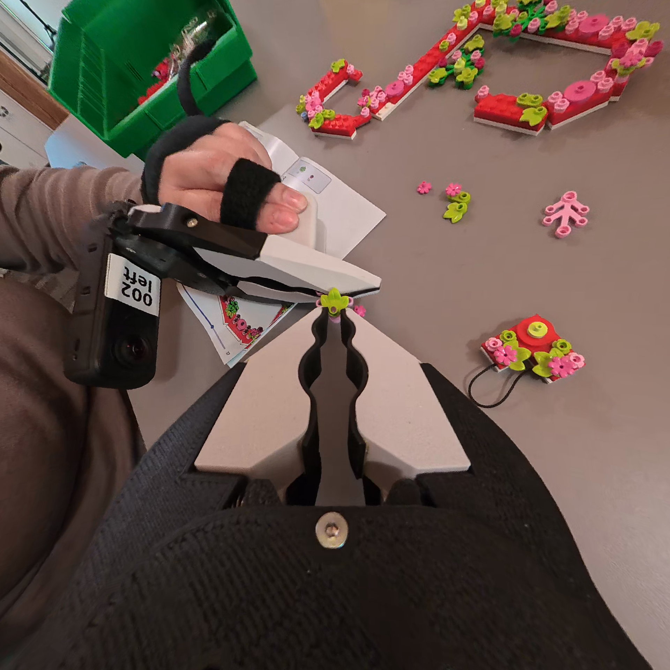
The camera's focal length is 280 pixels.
- Is the point at [529, 369] at less than 20 cm from the camera?
[1] No
[2] Yes
- 2
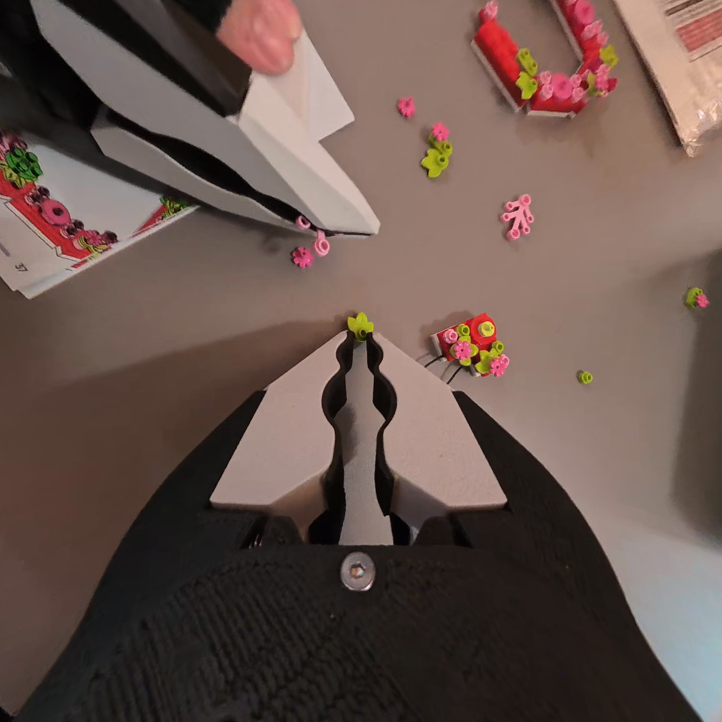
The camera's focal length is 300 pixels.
- Is the point at [45, 296] at less than 5 cm from the camera?
[1] No
[2] Yes
- 1
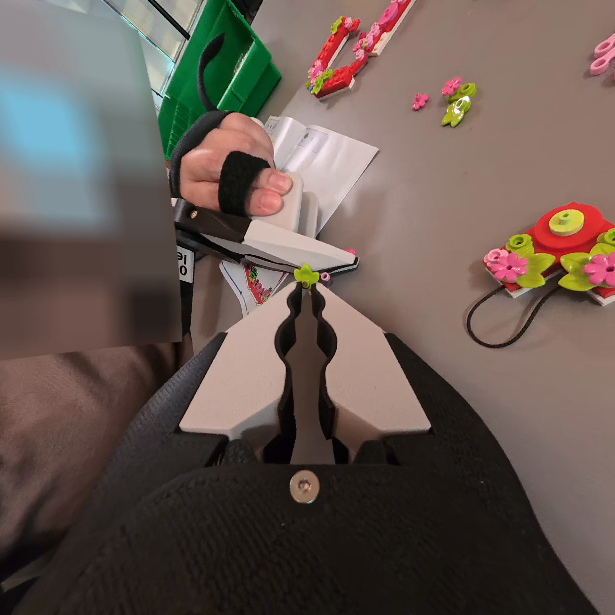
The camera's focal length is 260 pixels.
- Is the point at [22, 487] at less than 15 cm from the camera?
[1] No
[2] Yes
- 1
